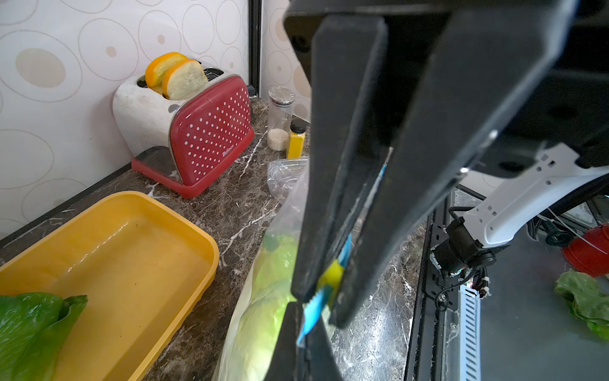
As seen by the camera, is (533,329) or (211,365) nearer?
(211,365)

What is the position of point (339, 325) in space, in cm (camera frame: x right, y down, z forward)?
(1.1, 3.7, 6.2)

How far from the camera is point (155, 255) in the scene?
0.40m

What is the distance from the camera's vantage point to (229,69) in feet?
2.35

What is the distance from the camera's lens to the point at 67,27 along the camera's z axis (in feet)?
1.19

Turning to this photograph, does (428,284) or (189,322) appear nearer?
(189,322)

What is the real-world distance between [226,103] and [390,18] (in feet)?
1.54

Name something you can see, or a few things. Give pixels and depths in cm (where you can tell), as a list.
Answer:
- red toaster (204, 132): 43.4 cm
- yellow bottle (296, 140): 57.5 cm
- blue strip (309, 313): 7.4 cm
- yellow tray (132, 247): 40.4 cm
- glass jar (279, 118)

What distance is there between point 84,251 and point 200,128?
0.29m

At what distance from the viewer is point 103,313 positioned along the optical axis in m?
0.34

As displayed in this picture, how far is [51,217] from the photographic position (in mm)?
417

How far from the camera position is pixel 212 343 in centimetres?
34.5

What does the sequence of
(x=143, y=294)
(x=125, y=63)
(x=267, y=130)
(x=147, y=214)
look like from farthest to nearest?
1. (x=267, y=130)
2. (x=125, y=63)
3. (x=147, y=214)
4. (x=143, y=294)

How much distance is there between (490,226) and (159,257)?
0.59m

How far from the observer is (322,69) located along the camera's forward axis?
62mm

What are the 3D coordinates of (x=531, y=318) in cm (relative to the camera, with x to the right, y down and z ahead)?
(50.0, 26.1, 46.3)

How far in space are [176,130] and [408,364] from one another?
566mm

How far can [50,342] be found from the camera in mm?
265
